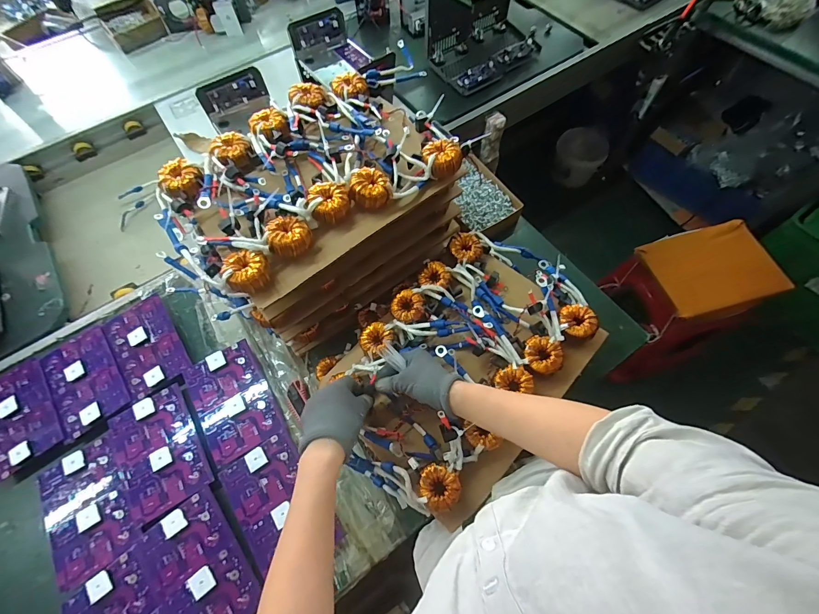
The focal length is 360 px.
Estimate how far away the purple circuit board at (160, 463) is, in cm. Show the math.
Opposite edges: (137, 402), (176, 506)
True span ≈ 19.3 cm
Span in pixels = √((176 - 137)² + (506 - 402)²) = 111 px
Distance from the camera = focal length · true span / span in pixels = 360 · 19.3 / 111 = 62.6 cm
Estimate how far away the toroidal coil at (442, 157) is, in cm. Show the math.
Opposite edges: (421, 156), (463, 156)
True span ≈ 6.7 cm
Span in pixels = 463 - 421 = 42 px
Distance from the camera = focal length · true span / span in pixels = 360 · 6.7 / 42 = 57.4 cm
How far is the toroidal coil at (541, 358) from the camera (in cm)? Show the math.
Opposite edges: (523, 354), (564, 354)
True span ≈ 6.4 cm
Span in pixels = 564 - 523 = 41 px
Distance from the camera = focal length · true span / span in pixels = 360 · 6.4 / 41 = 56.2 cm
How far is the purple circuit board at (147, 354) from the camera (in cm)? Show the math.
Opposite edges: (126, 309), (162, 382)
True span ≈ 15.9 cm
Span in pixels = √((162 - 126)² + (382 - 309)²) = 81 px
Distance from the camera = focal length · true span / span in pixels = 360 · 15.9 / 81 = 70.7 cm
